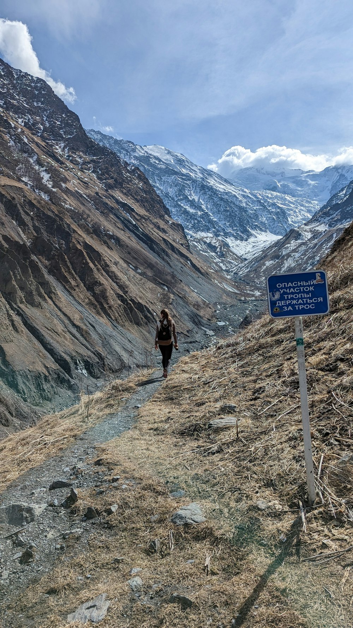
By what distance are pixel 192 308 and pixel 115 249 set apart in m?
15.5

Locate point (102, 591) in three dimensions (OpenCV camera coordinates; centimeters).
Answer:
(-62, 233, 284)

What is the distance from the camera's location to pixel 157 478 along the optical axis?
14.4 feet

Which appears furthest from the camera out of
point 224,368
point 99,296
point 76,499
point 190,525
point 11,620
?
point 99,296

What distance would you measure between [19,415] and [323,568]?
20.3m

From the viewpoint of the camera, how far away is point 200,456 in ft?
15.6

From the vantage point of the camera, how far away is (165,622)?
2.52 m

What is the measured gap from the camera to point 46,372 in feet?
75.8

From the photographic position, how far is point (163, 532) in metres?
3.43

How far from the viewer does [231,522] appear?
133 inches

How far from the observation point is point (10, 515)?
3.98 meters

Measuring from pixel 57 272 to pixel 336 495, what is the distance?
34232mm

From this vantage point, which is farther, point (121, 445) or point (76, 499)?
point (121, 445)

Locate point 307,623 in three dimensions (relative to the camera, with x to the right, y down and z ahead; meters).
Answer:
(0.89, 2.10, 2.29)

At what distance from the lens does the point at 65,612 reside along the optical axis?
107 inches

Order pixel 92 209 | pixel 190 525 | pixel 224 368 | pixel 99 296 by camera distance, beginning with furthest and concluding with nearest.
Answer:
pixel 92 209 → pixel 99 296 → pixel 224 368 → pixel 190 525

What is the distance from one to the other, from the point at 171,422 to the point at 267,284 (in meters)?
3.71

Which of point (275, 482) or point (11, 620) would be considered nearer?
point (11, 620)

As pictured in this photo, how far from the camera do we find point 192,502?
150 inches

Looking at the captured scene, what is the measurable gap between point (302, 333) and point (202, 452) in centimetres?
252

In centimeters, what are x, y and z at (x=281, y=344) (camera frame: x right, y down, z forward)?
(241, 70, 780)

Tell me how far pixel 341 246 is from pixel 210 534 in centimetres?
1226

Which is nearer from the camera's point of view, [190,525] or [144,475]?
[190,525]
